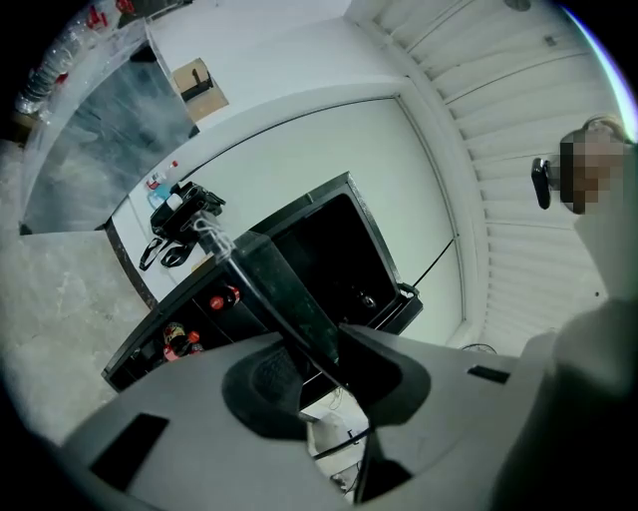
Is pixel column 327, row 115 more in the foreground than pixel column 430, row 304? Return a boolean.
Answer: True
Checking: how far is pixel column 453, row 177 from my camera right now?
Answer: About 1.24 metres
What depth would a depth sensor at the camera report for pixel column 406, row 208?
Answer: About 1.21 metres
So how far away from us is pixel column 359, row 201 in this picture?
Answer: About 0.33 metres
Judge whether pixel column 423, row 202 lies more than 0.75 metres away from the camera. Return a boolean.
Answer: True
Has pixel column 356, row 128 got more than 0.4 metres of space between it and the camera? Return a boolean.
Answer: True
